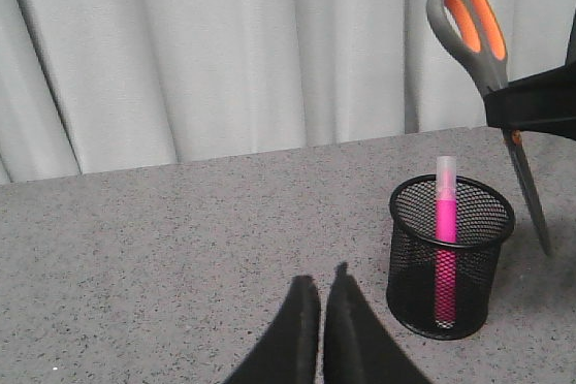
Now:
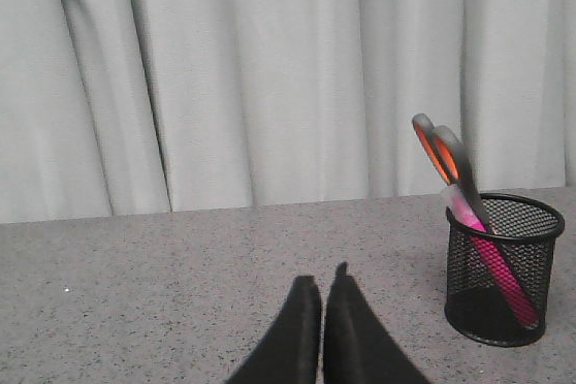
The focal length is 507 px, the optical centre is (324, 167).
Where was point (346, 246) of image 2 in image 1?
[282, 215]
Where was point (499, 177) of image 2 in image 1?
[441, 114]
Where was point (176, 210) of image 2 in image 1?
[86, 171]
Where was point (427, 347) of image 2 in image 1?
hidden
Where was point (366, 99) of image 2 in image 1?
[300, 37]
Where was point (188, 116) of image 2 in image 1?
[85, 66]
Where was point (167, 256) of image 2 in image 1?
[78, 241]
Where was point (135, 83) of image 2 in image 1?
[10, 29]
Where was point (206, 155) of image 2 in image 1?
[114, 110]
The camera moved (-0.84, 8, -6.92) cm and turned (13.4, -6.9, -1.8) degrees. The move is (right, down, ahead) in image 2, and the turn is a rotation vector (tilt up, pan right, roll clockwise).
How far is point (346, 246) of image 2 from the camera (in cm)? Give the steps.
In image 1: (282, 215)
Lens distortion: small
Corrected for the turn = (282, 215) rotated by (-13.4, 6.9, 1.8) degrees = (339, 339)
Parallax in y = 339 - 246 = 93 px
Pixels from centre = 339 - 167 = 172 px
Depth = (focal length × move down - pixels from centre × move ahead) / parallax = (507 × 8 - 172 × (-6.92)) / 93 = (4056 - (-1190.24)) / 93 = 5246.24 / 93 = 56.4 cm
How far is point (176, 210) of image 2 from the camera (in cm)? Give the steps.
In image 1: (86, 171)
Lens distortion: small
Corrected for the turn = (86, 171) rotated by (-13.4, 6.9, 1.8) degrees = (150, 283)
Parallax in y = 283 - 210 = 73 px
Pixels from centre = 283 - 167 = 116 px
Depth = (focal length × move down - pixels from centre × move ahead) / parallax = (507 × 8 - 116 × (-6.92)) / 73 = (4056 - (-802.72)) / 73 = 4858.72 / 73 = 66.6 cm
